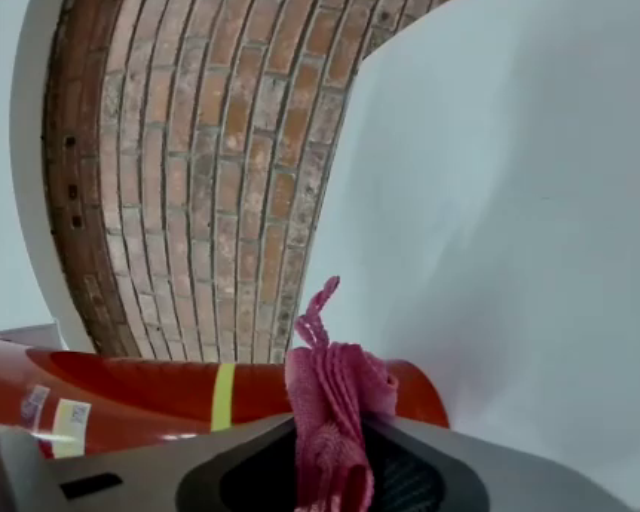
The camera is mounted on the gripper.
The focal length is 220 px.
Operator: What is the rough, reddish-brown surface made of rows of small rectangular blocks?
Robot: A brick wall
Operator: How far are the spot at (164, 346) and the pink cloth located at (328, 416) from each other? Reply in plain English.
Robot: 80.1 cm
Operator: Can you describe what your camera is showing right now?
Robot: I see a curved-looking area of exposed brickwork between pale, smooth walls. Near the bottom, my gripper is holding a bunched-up pink cloth with a loop sticking up. Behind it lies a shiny red-orange cylindrical object with a yellow-green band and some labels.
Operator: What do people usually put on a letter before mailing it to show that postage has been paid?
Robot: A stamp
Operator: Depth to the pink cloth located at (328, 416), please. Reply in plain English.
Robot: Around 8.1 cm.
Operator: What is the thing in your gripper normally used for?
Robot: Wiping and cleaning
